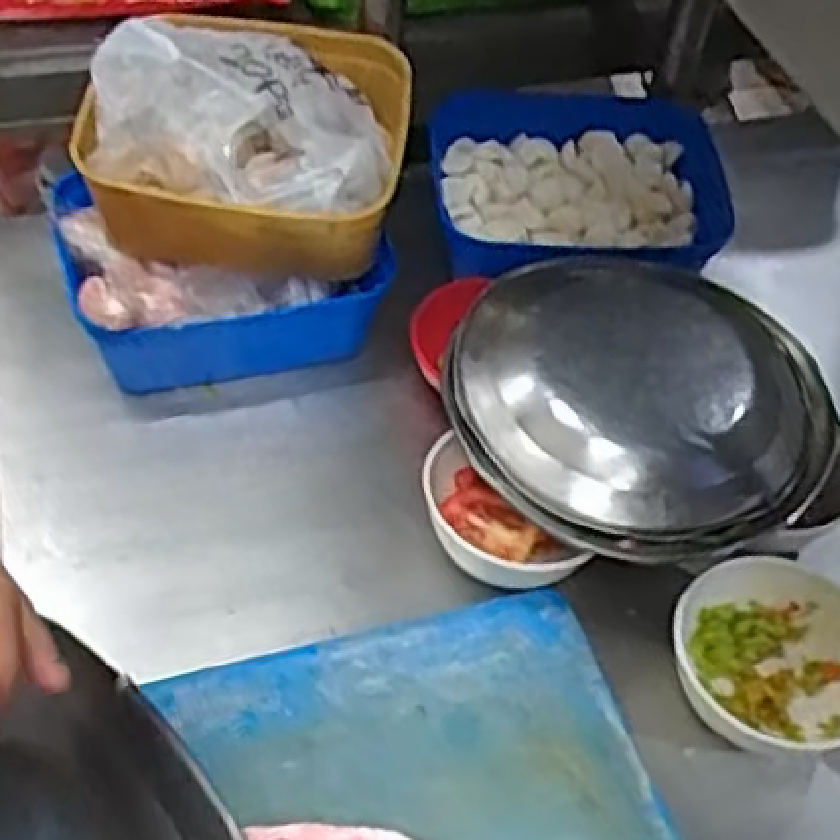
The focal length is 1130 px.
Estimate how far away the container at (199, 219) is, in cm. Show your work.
Edge pixels: (69, 142), (408, 142)
Physical size: about 21.4 cm
Apparent size = 408 - 69 = 339 px
Depth = focal length * physical size / apparent size = 1130 * 21.4 / 339 = 71.3 cm
